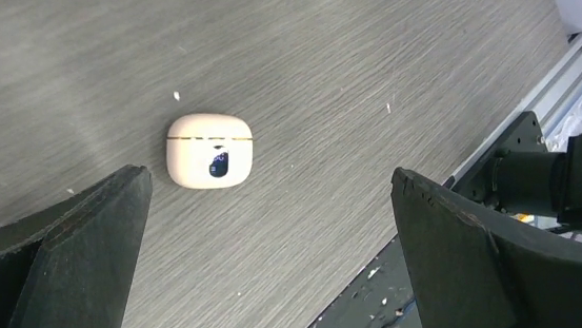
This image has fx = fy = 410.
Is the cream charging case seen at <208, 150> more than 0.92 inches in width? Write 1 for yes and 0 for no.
1
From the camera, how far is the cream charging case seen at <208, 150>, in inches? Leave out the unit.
9.4
